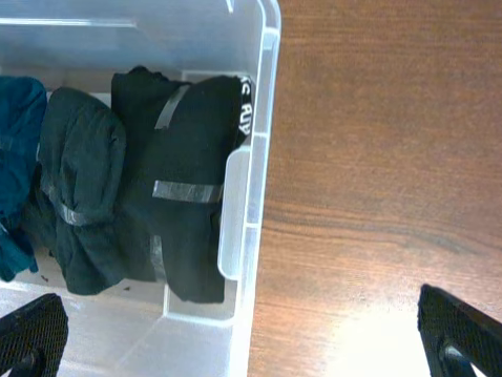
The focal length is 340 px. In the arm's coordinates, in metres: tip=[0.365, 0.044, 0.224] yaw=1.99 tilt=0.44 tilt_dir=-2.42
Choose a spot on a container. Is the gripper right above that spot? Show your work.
Container: at (193, 27)
Where the gripper would land: (251, 248)
Gap right in the image: about -0.044 m
Gap up in the image: about 0.143 m
Image right, in the arm's axes = (cos(yaw), sin(yaw)) = (cos(1.99), sin(1.99)) = (-0.407, 0.913)
Image up, in the arm's axes = (-sin(yaw), cos(yaw)) = (-0.913, -0.407)
Move = gap right * image right + gap up * image up = -0.044 * (-0.407, 0.913) + 0.143 * (-0.913, -0.407) = (-0.113, -0.098) m
Goal = tip + move = (0.365, 0.044) + (-0.113, -0.098) = (0.252, -0.054) m
Distance to move = sqrt((-0.113)^2 + (-0.098)^2) = 0.150 m
Lined up (within 0.02 m)? 0.150 >= 0.02, so no
